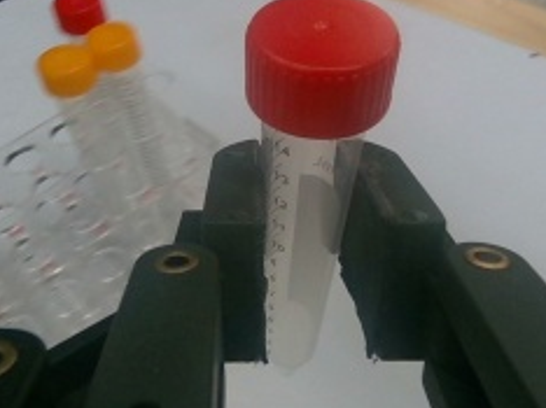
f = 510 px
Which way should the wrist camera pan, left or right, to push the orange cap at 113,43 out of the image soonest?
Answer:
right
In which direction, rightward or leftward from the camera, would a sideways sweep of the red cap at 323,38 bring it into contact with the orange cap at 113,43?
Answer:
leftward
